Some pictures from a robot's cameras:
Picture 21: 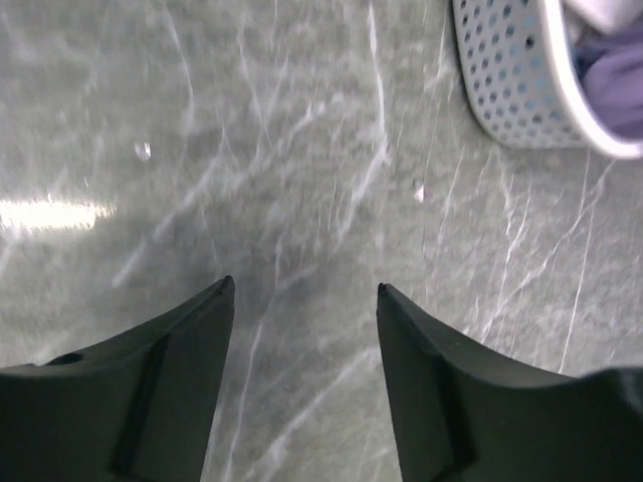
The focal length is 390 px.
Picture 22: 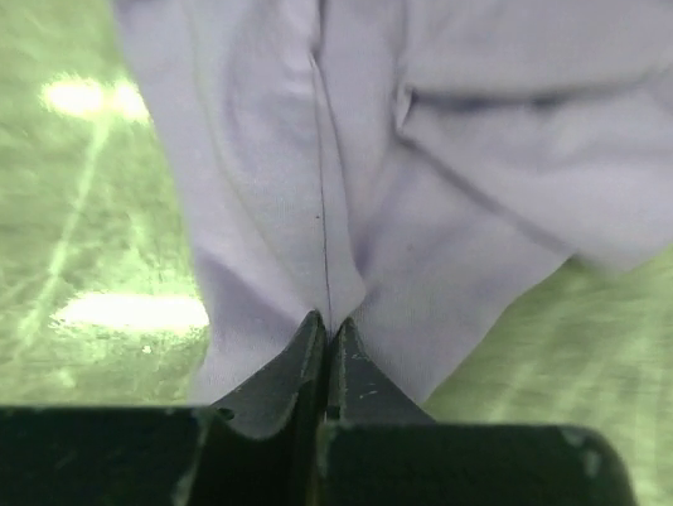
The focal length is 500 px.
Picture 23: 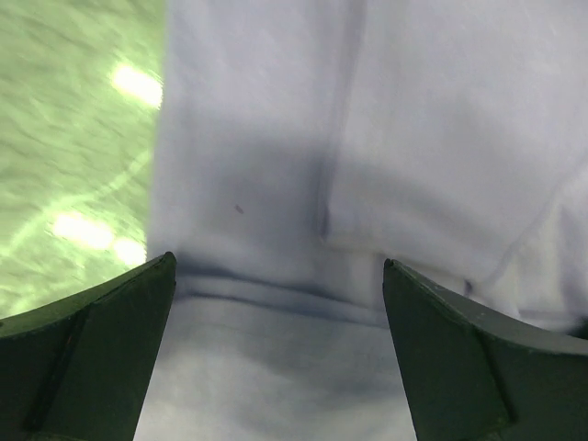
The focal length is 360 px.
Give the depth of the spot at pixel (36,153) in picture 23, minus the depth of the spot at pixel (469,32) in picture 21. -11.5 cm.
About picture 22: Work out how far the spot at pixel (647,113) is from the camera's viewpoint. Approximately 20.8 cm.
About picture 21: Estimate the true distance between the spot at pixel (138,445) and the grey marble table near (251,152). Approximately 17.0 cm.
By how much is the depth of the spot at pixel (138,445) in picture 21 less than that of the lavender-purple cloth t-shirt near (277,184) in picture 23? 9.5 cm.
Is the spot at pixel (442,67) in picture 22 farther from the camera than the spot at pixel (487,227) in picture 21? No.
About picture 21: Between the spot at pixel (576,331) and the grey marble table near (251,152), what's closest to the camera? The grey marble table near (251,152).
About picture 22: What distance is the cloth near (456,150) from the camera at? Approximately 20.3 cm.
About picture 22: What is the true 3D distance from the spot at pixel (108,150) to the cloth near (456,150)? Approximately 13.8 cm.
